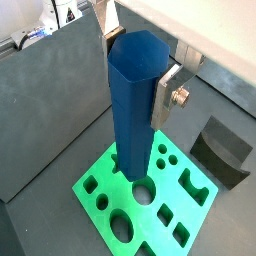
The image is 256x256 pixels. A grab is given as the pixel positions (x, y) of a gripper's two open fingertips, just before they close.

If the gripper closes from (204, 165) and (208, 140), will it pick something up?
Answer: Yes

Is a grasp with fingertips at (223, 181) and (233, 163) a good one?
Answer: Yes

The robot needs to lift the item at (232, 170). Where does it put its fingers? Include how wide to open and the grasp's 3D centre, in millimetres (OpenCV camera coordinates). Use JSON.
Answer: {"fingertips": [[229, 160], [238, 194]], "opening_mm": 63, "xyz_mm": [258, 84, 367]}

